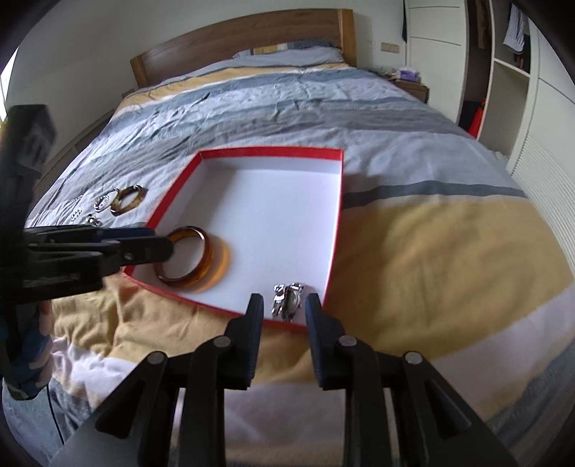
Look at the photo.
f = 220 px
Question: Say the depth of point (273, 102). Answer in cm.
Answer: Approximately 53.7 centimetres

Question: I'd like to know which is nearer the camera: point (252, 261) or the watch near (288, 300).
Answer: The watch near (288, 300)

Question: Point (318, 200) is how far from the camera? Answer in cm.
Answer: Approximately 25.0 centimetres

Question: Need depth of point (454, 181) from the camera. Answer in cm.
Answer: Approximately 23.6 centimetres

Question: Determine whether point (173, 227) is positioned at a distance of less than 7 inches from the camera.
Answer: No

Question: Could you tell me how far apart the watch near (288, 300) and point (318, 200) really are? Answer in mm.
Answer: Approximately 125 millimetres

